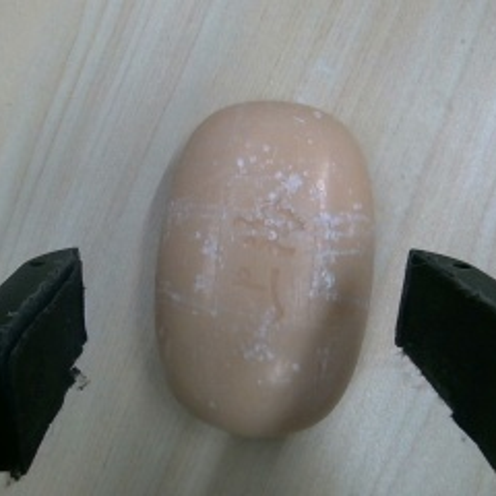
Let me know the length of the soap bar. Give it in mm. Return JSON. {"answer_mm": 90}
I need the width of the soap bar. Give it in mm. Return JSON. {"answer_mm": 58}
